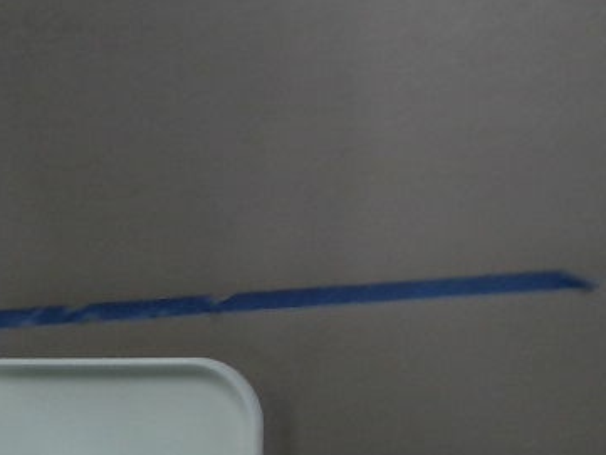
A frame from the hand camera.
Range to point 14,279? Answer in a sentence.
The distance from the camera to point 14,279 comes out to 0.418 m.
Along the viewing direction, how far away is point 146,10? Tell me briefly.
Point 146,10 lies at roughly 0.428 m from the camera.
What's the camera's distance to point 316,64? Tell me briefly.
The image puts point 316,64 at a depth of 0.419 m.
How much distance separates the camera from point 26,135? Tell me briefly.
The camera is separated from point 26,135 by 0.426 m.
